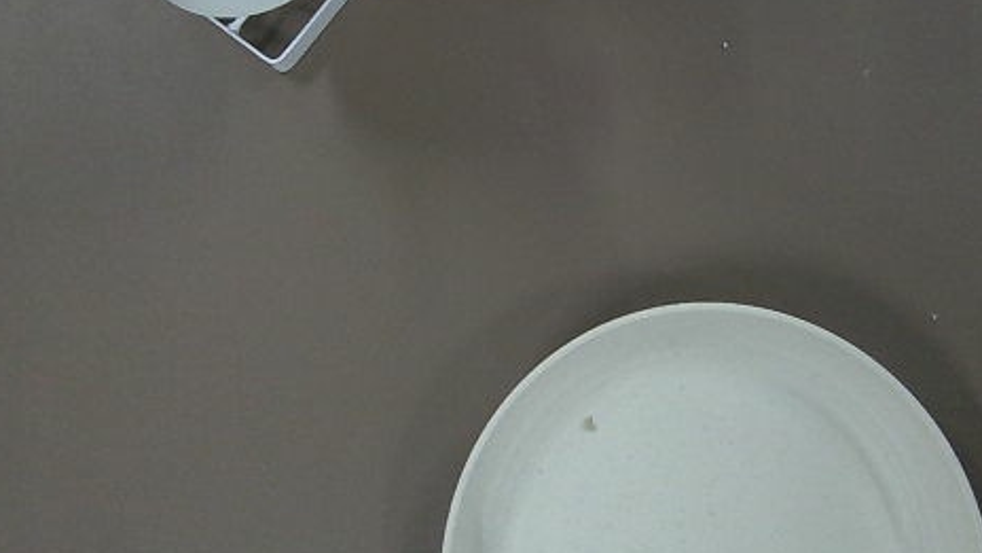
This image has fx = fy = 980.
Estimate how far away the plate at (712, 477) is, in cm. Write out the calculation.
True size: about 18.7 cm
Edge pixels: (462, 475), (964, 475)
Size in the image = 964 - 462 = 502 px
Distance = focal length * true size / size in the image = 980 * 18.7 / 502 = 36.5 cm
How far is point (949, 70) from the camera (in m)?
0.415
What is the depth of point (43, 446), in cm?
39.5
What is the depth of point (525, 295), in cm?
40.3
